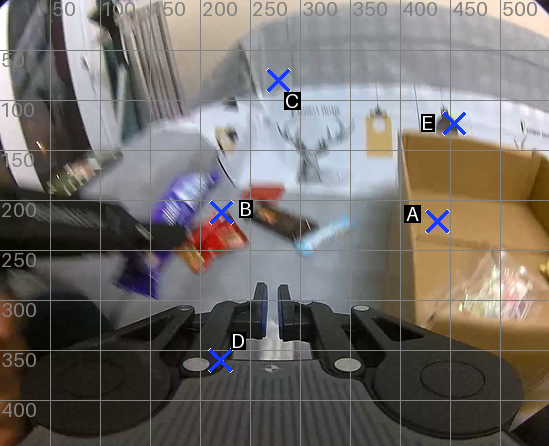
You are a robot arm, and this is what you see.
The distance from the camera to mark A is 32.9cm.
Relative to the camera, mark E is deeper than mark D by 38.9cm.
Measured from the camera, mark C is 61.8cm away.
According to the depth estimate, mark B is 51.4cm from the camera.
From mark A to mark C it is 54.4cm.
